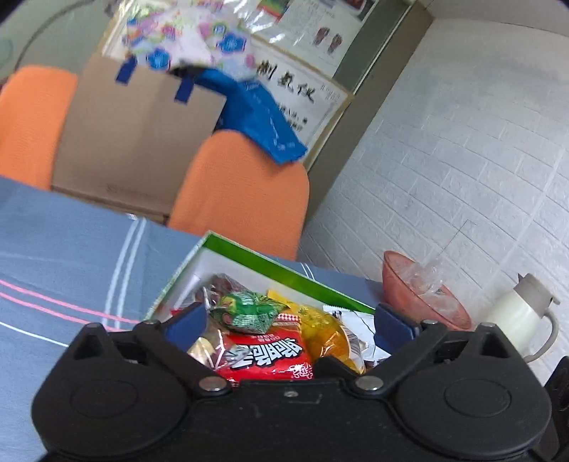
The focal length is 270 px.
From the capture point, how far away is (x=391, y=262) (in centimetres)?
55.1

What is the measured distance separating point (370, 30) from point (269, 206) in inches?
32.96

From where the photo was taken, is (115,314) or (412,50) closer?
(115,314)

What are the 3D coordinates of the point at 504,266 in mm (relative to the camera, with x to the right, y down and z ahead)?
(502, 58, 475)

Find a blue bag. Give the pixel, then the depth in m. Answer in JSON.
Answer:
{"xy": [263, 117], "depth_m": 0.624}

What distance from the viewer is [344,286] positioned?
0.512 meters

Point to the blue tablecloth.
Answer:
[64,242]

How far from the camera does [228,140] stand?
595 mm

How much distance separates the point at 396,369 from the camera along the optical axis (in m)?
0.065

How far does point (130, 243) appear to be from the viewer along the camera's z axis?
29.6 centimetres

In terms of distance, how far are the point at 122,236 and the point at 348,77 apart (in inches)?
37.55

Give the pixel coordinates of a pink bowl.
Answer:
(420, 291)

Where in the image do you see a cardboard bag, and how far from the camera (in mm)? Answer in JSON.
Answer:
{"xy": [139, 139], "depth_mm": 554}

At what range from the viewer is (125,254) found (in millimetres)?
275

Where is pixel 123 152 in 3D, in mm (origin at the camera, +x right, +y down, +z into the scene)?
(-431, -229, 548)

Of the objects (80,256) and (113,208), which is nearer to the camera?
(80,256)

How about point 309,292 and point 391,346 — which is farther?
point 309,292

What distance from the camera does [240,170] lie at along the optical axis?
626mm

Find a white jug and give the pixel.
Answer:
(519, 313)

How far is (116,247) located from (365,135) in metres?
1.005

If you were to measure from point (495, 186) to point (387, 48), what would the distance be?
72.7cm

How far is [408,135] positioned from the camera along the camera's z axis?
2.676 feet
